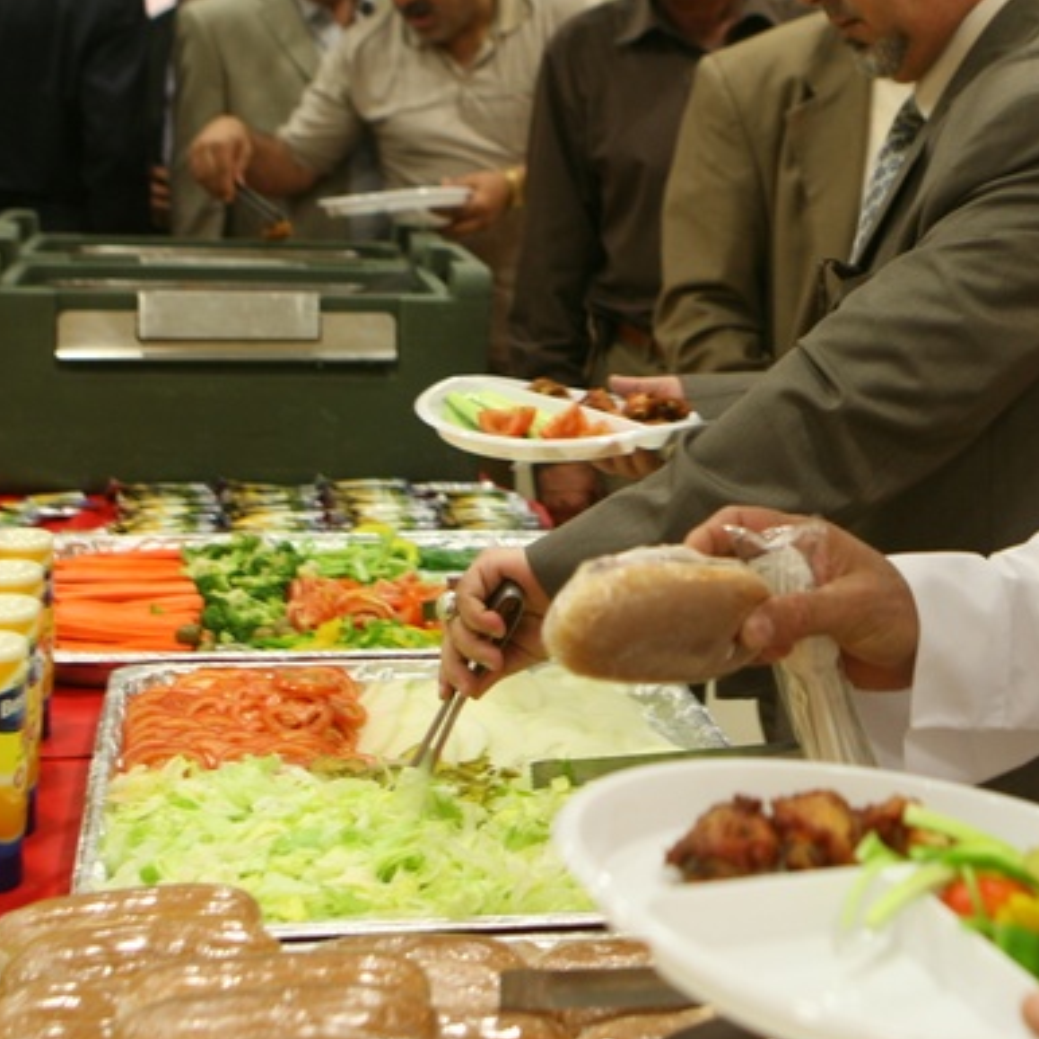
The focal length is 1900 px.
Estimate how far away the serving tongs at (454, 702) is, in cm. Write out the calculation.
Endpoints: (513, 581), (423, 783)
Actual span ≈ 22.9 cm
Apparent span = √((513 - 423)² + (783 - 581)²) = 221 px
Depth = focal length × actual span / apparent span = 1900 × 22.9 / 221 = 196.9 cm
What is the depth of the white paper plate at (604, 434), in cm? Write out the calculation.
Endpoints: (417, 397), (668, 446)
Actual span ≈ 34.7 cm
Apparent span = √((668 - 417)² + (446 - 397)²) = 256 px
Depth = focal length × actual span / apparent span = 1900 × 34.7 / 256 = 257.5 cm
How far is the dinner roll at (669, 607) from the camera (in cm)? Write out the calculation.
Endpoints: (551, 602), (760, 607)
Actual span ≈ 15.2 cm
Apparent span = √((760 - 551)² + (607 - 602)²) = 209 px
Depth = focal length × actual span / apparent span = 1900 × 15.2 / 209 = 138.2 cm
